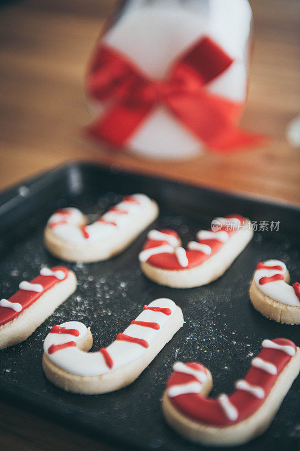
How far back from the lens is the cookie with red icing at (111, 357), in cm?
Close to 38.4 centimetres.
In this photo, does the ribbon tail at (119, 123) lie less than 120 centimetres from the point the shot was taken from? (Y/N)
Y
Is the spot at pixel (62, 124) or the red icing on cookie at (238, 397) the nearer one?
The red icing on cookie at (238, 397) is the nearer one.
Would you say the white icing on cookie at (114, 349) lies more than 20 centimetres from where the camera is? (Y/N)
Y
